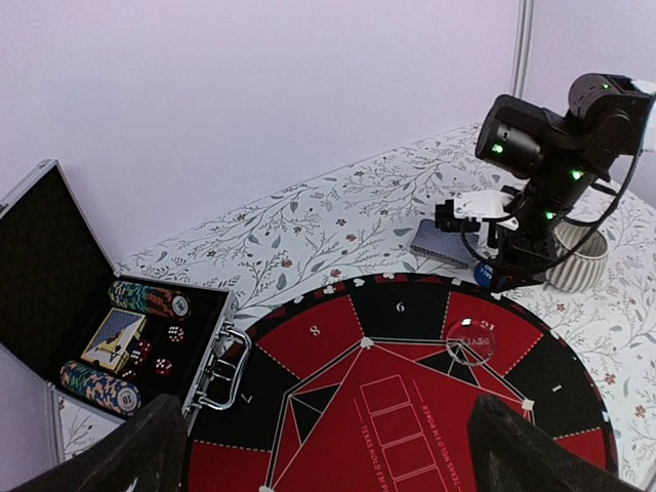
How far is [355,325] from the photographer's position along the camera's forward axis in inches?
16.34

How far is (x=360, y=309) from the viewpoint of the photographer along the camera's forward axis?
1.420ft

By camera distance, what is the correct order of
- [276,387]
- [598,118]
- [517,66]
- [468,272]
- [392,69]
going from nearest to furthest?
[598,118] < [276,387] < [468,272] < [392,69] < [517,66]

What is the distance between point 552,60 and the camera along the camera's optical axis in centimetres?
66.2

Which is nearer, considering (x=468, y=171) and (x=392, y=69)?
(x=392, y=69)

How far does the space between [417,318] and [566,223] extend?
0.833 feet

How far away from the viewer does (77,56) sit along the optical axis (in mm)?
333

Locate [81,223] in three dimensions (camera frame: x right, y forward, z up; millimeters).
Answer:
(-324, 388, 24)

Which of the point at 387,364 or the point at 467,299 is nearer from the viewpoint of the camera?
the point at 387,364

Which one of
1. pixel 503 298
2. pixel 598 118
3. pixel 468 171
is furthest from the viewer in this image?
pixel 468 171

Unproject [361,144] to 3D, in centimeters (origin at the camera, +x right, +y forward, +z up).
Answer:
(7.2, 66.8, 19.3)

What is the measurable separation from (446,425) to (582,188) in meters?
0.275

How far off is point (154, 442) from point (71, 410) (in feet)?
1.393

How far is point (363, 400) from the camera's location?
34.4cm

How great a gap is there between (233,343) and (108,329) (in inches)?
7.06

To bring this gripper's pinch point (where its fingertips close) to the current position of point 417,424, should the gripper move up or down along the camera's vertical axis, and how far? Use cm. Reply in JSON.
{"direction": "down", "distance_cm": 13.6}

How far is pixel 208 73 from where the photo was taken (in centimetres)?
44.6

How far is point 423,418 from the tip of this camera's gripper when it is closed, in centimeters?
28.2

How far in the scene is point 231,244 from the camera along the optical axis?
544 millimetres

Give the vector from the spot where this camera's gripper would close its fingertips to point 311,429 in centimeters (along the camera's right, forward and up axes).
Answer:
(-1.4, 23.1, -14.2)

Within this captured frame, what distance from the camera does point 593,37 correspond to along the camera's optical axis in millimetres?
529

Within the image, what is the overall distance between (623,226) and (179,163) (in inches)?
31.28

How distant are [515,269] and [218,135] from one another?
455 millimetres

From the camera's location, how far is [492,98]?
784 millimetres

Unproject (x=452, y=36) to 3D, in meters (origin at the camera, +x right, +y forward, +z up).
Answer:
(0.267, 0.612, 0.430)

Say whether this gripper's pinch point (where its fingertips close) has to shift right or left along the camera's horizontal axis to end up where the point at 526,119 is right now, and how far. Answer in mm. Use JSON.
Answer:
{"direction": "right", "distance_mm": 182}

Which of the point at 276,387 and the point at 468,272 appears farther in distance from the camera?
the point at 468,272
